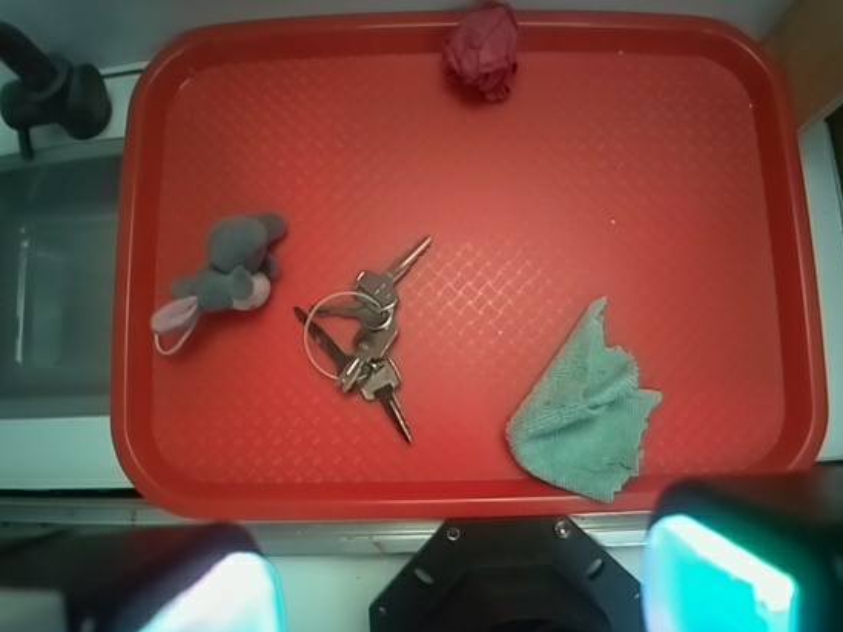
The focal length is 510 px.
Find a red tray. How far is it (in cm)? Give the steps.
Location: (676, 183)
Edges: (117, 270), (812, 262)
Size in pixels = √((812 − 117)² + (270 − 262)²) = 695 px
Real size ≈ 40.1 cm
Depth = focal length × real size ÷ size in pixels = 510 × 40.1 ÷ 695 = 29.4 cm
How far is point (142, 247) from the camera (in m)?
0.284
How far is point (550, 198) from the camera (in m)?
0.299
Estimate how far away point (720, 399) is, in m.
0.289
